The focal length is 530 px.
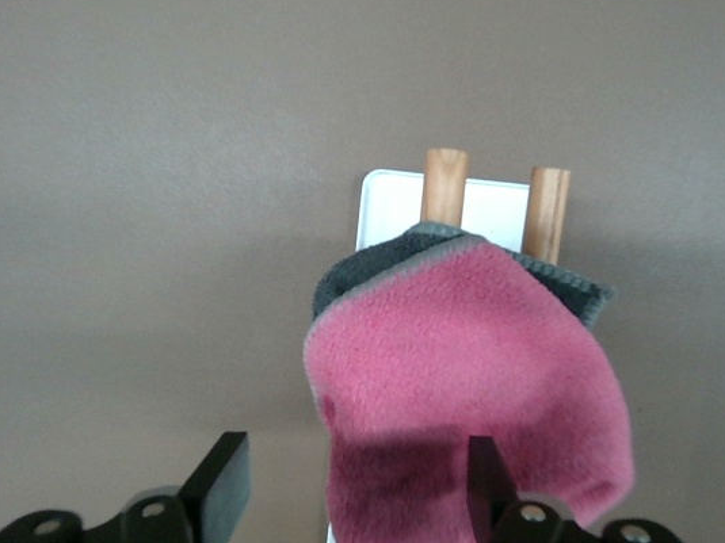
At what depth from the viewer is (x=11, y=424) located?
329mm

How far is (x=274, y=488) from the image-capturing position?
32.7cm

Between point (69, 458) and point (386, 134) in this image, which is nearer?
point (386, 134)

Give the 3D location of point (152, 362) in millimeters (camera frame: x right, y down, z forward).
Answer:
(-126, 55, 321)

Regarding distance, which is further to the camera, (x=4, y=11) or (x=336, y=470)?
(x=4, y=11)

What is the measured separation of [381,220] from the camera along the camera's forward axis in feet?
0.974

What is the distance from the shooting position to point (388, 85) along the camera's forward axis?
0.298m

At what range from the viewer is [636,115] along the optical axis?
0.293 metres

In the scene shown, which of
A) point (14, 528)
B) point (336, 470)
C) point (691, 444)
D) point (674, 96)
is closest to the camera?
point (14, 528)

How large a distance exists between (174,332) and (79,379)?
66 millimetres

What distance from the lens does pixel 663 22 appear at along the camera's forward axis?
28.7 centimetres

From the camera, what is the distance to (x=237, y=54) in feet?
0.983

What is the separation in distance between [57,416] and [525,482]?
0.294 metres

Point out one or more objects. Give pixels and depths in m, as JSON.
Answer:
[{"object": "cloth", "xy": [476, 367], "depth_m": 0.155}]

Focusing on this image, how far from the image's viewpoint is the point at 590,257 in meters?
0.303

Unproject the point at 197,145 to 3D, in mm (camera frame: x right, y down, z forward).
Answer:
(-94, -72, 306)

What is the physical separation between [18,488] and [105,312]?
126 millimetres

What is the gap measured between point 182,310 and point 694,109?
1.053ft
